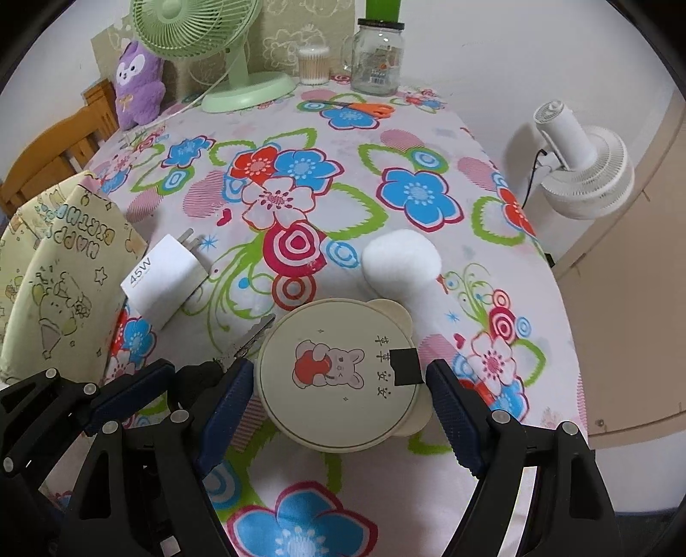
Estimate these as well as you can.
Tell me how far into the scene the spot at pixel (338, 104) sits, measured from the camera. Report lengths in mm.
That's 316 mm.
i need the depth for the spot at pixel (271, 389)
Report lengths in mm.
It's roughly 106 mm from the lens.
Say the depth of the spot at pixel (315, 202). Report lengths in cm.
21 cm, roughly.
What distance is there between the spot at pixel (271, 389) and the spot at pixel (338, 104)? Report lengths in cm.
Just about 38 cm.
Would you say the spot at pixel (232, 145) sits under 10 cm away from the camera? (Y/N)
N
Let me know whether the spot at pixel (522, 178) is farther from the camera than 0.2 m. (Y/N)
Y
